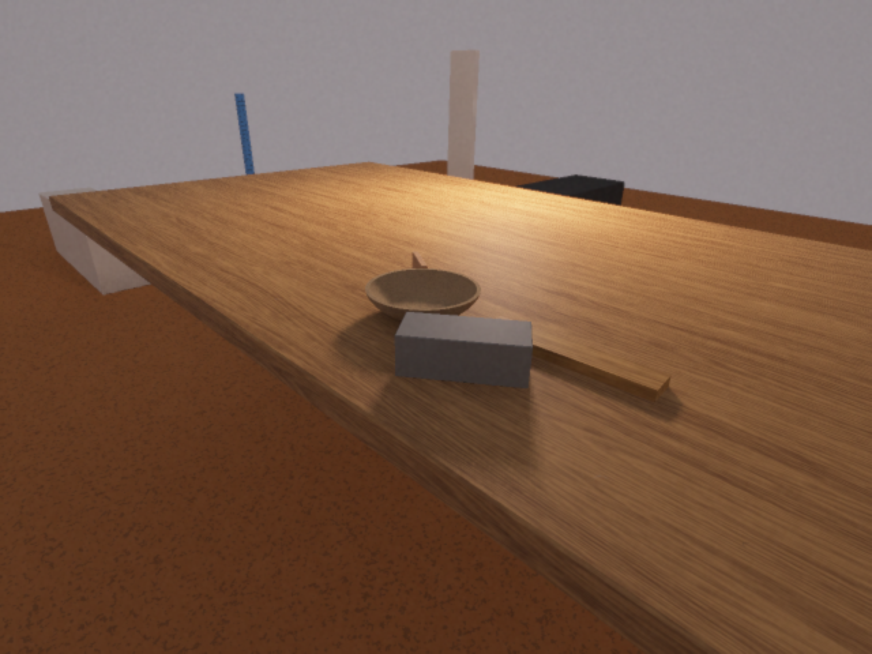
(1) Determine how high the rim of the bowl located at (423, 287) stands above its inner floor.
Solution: 22 mm
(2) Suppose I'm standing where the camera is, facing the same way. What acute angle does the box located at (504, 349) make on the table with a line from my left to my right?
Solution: 8°
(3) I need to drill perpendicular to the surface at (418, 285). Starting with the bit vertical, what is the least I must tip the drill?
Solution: 42°
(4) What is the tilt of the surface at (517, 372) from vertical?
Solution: 0°
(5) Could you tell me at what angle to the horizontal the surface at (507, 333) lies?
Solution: 0°
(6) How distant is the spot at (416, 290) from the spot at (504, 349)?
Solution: 188 mm
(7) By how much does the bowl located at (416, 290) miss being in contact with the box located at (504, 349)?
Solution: 21 mm
